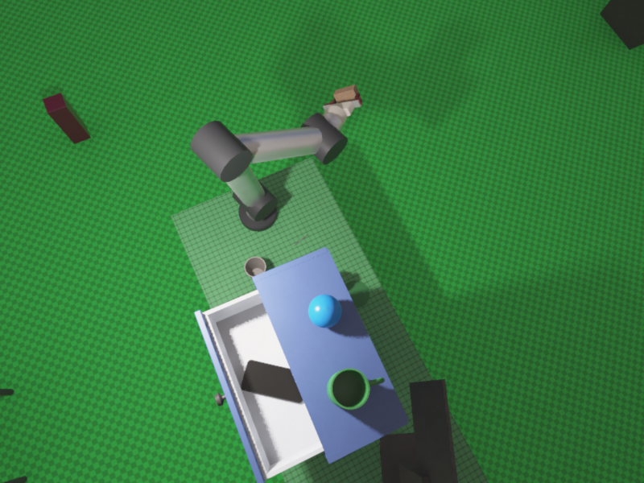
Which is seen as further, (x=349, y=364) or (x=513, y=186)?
(x=513, y=186)

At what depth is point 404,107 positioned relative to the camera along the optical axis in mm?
2697

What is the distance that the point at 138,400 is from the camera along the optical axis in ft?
6.927

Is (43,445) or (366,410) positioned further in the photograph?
(43,445)

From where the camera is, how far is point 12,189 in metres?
2.396

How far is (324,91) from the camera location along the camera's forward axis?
270.0 cm

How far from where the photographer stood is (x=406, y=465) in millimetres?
1376

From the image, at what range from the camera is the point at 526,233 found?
2.489 m

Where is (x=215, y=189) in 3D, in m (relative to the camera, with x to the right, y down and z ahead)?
(-0.570, -0.278, 2.463)

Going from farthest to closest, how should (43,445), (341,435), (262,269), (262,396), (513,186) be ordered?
(513,186), (43,445), (262,269), (262,396), (341,435)

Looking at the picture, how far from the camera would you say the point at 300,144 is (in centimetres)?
127.5

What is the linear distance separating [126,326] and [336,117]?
1.504m

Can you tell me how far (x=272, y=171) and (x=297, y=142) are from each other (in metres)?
1.271

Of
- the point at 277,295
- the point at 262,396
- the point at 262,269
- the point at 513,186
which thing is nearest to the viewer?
the point at 277,295

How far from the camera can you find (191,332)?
87.47 inches

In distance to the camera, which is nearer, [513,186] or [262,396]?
[262,396]

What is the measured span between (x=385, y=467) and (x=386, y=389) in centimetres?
66.5

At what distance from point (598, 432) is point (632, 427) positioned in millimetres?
174

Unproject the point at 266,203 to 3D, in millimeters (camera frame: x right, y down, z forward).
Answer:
(-179, -124, 1494)

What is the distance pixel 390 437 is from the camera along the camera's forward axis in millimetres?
1463

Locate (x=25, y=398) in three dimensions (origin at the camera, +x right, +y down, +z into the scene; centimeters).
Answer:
(-134.3, 71.2, 208.5)

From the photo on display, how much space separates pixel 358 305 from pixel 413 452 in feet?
1.621

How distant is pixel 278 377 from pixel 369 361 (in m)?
0.235
